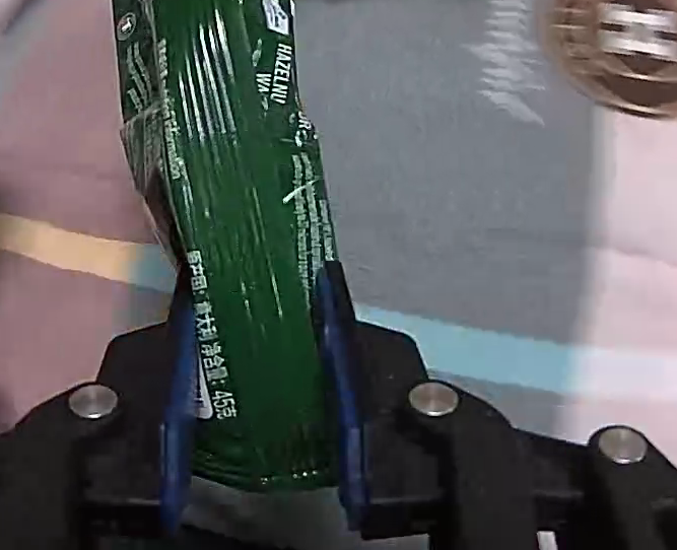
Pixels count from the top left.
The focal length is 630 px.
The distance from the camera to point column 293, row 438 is 11 centimetres.
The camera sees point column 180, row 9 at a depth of 11 centimetres.
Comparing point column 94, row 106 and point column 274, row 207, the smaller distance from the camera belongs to point column 274, row 207.
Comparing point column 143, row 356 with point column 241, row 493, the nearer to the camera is point column 143, row 356.
